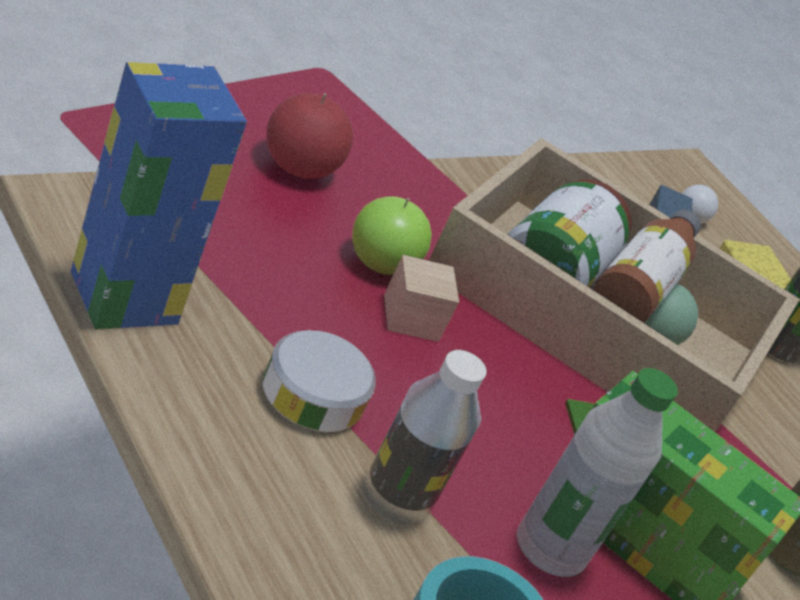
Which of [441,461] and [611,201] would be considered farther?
[611,201]

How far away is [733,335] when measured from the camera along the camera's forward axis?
1350mm

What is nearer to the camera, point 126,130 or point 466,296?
point 126,130

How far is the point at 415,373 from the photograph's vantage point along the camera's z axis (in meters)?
1.15

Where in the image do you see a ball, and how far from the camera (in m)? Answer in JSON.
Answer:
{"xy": [702, 202], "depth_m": 1.479}

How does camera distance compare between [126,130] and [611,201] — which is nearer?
[126,130]

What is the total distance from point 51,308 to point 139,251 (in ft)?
0.40

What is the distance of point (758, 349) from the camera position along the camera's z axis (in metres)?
1.22

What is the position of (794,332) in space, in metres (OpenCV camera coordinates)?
(0.387, 0.032, 1.330)

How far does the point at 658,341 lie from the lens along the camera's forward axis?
3.850 ft

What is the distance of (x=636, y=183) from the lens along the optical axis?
1532 mm

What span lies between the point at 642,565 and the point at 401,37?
212.4 centimetres

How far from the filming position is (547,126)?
2.94 m

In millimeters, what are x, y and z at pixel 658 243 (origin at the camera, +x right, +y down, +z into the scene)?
(234, -51, 1225)

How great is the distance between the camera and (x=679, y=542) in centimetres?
102.7

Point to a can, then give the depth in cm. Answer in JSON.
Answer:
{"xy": [318, 381], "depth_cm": 104.2}

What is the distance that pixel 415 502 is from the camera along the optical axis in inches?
39.24

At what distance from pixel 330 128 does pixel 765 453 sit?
0.50 meters

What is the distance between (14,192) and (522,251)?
1.445 feet
